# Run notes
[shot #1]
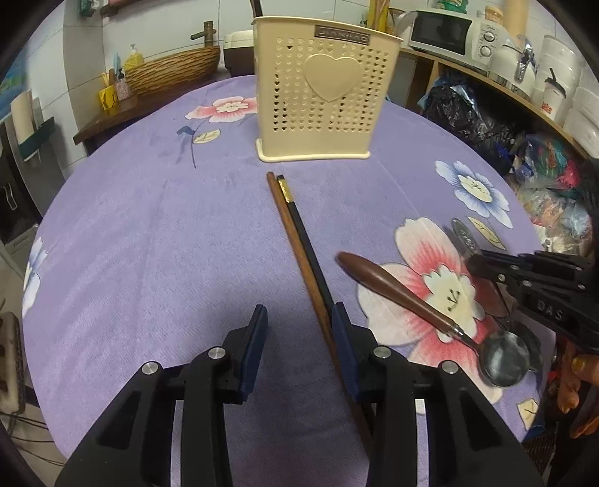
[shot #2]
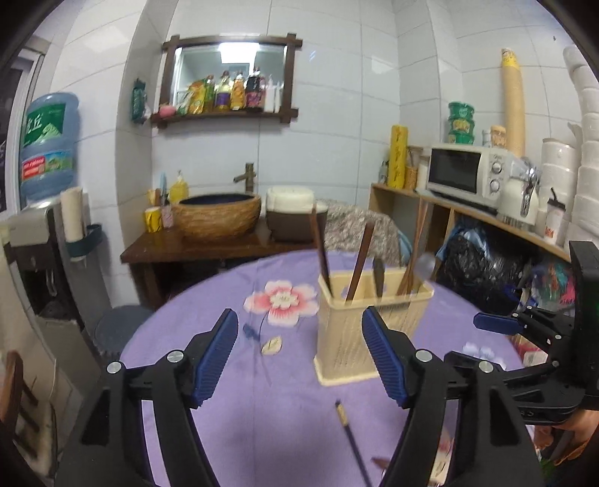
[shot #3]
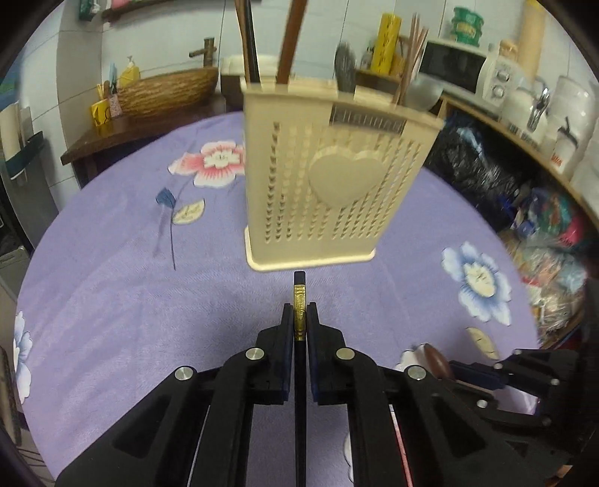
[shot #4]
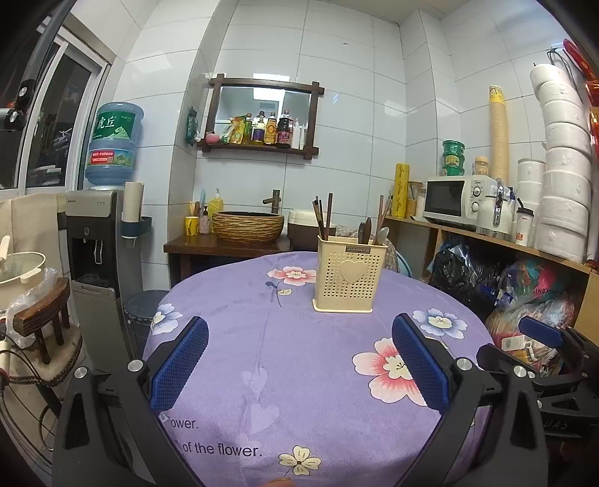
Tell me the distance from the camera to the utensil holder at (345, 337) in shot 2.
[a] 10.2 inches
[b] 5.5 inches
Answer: a
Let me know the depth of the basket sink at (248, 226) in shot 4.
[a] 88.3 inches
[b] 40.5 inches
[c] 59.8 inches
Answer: b
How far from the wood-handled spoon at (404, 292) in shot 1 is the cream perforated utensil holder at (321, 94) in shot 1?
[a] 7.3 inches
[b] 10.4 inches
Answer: a
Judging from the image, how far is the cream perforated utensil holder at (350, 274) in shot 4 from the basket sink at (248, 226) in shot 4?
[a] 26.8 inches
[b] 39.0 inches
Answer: a
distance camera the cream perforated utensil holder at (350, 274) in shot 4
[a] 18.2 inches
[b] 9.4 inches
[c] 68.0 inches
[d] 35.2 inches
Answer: a
